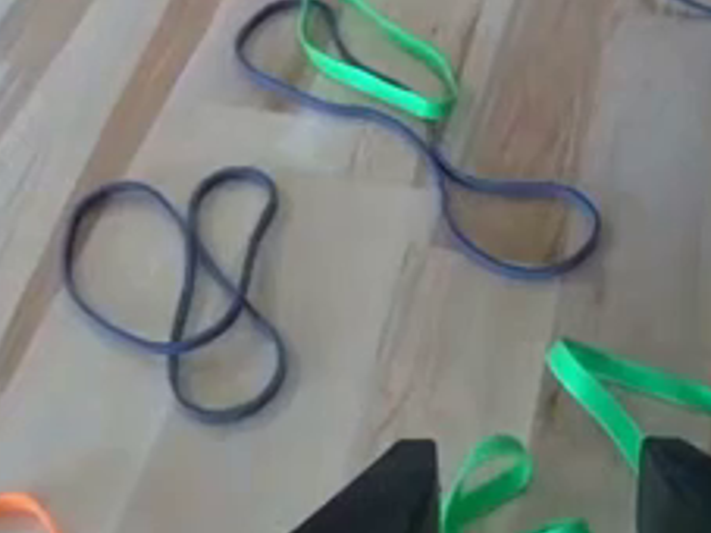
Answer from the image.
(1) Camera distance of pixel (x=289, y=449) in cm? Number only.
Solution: 24.9
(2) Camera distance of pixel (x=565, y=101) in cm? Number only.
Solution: 32.0
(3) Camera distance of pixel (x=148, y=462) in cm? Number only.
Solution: 25.0
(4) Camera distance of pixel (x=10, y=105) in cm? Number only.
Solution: 33.7
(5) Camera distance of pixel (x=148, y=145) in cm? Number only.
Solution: 32.0
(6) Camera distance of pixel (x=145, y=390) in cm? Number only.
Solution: 26.3
